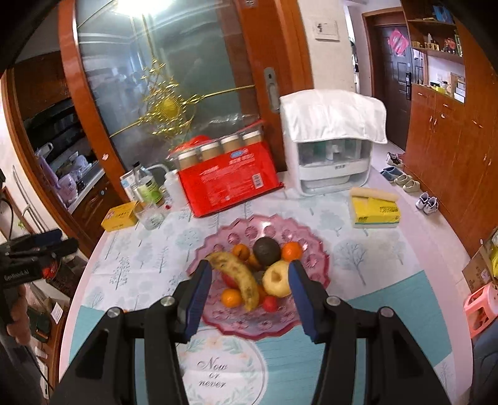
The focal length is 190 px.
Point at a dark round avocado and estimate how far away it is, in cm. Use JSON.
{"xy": [266, 249], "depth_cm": 35.9}
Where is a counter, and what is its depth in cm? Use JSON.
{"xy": [149, 259], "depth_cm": 49.9}
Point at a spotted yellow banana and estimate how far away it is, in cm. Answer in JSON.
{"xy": [240, 277], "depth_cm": 31.3}
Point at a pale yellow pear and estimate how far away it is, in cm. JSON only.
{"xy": [277, 279], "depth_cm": 33.2}
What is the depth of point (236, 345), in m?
0.30
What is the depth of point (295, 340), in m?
0.29
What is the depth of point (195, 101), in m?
0.55
